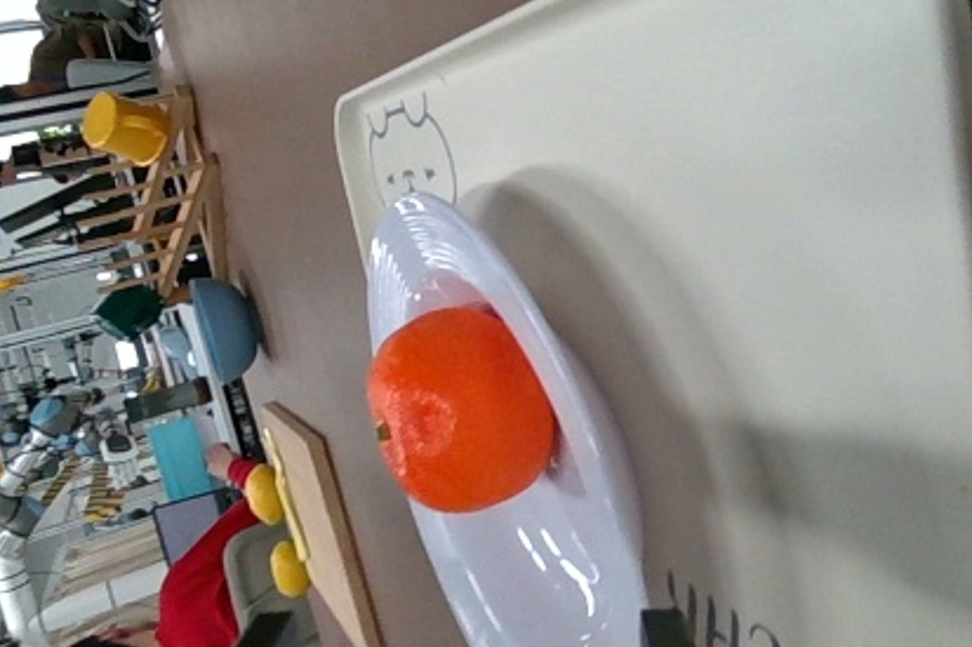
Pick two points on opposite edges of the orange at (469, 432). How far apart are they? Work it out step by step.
True size ~ 6.9 cm
Edge pixels: (414, 321), (504, 500)
Size in the image = sqrt((504 - 414)**2 + (500 - 321)**2) = 200 px
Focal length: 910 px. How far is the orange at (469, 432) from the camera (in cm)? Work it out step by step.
Depth = focal length * true size / size in the image = 910 * 6.9 / 200 = 31.4 cm
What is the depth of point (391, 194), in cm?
45.0
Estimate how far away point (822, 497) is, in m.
0.214
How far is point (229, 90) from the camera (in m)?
0.824
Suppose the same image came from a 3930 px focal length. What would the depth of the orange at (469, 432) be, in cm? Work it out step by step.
Depth = focal length * true size / size in the image = 3930 * 6.9 / 200 = 135.6 cm
